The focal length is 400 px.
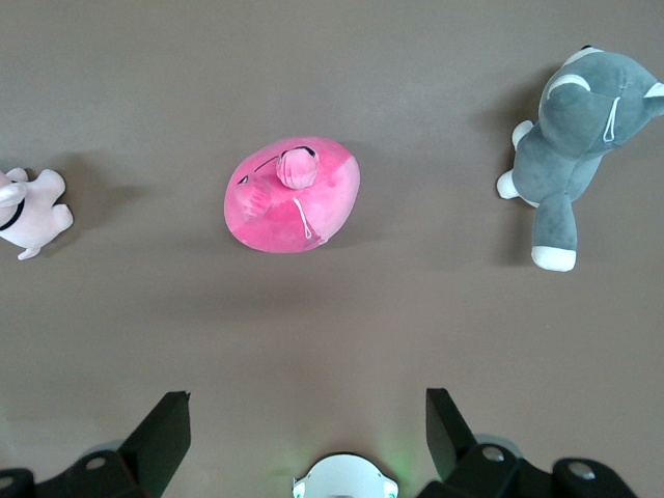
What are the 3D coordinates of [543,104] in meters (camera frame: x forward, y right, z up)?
(0.464, 0.243, 0.171)

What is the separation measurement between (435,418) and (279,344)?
0.56 metres

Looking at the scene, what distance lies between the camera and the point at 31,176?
62.4 cm

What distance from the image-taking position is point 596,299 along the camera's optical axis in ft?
2.04

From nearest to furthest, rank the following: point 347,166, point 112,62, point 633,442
point 347,166, point 112,62, point 633,442

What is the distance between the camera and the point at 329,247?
24.71 inches

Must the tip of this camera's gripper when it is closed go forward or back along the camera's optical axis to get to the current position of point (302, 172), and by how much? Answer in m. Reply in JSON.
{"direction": "forward", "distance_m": 0.254}

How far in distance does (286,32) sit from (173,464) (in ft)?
1.86

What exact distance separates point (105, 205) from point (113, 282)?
0.13 metres

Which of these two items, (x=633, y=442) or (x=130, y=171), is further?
(x=633, y=442)

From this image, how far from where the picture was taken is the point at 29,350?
0.70 meters

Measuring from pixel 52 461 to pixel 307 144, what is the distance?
0.77 meters

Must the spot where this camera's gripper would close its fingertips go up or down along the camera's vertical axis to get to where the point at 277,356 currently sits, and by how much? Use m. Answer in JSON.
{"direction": "down", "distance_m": 0.118}

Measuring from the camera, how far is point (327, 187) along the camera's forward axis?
47.6 cm

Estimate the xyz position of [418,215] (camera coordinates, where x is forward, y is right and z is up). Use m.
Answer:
(0.609, 0.127, 0.054)

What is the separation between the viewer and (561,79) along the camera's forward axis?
426 mm

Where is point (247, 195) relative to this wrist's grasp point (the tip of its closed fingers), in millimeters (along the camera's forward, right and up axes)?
(253, -79, 117)

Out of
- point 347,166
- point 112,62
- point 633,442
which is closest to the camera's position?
point 347,166

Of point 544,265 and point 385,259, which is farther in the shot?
point 385,259

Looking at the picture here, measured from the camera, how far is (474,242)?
2.012ft

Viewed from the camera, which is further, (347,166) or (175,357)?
(175,357)

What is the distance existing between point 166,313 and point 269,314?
0.17 metres

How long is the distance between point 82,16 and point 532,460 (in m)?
1.00

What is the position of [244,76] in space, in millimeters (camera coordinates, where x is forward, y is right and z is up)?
(575, -130, 251)

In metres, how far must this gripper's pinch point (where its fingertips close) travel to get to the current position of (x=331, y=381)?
0.54

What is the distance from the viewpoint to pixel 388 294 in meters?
0.64

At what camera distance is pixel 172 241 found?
638 mm
